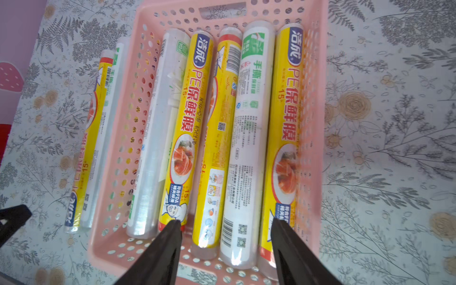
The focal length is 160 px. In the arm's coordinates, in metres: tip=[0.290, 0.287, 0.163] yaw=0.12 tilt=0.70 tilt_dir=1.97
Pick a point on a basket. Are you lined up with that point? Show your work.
Basket: pixel (318, 74)
Going straight down, the gripper lands at: (245, 204)
Gap right in the picture ≈ 0.082 m
Gap up in the picture ≈ 0.127 m
Picture right, in the arm's axes = (cos(yaw), sin(yaw)) = (cos(0.12), sin(0.12)) = (0.993, 0.120)
Picture up, in the arm's axes = (-sin(yaw), cos(yaw)) = (-0.120, 0.993)
Move = gap right × picture right + gap up × picture up = 0.082 × (0.993, 0.120) + 0.127 × (-0.120, 0.993) = (0.066, 0.136) m
Goal = tip + move = (0.290, 0.287) + (0.066, 0.136) = (0.356, 0.423) m
Length of the move = √(0.066² + 0.136²) = 0.151 m
Lined up (within 0.02 m)? 0.151 ≥ 0.02, so no
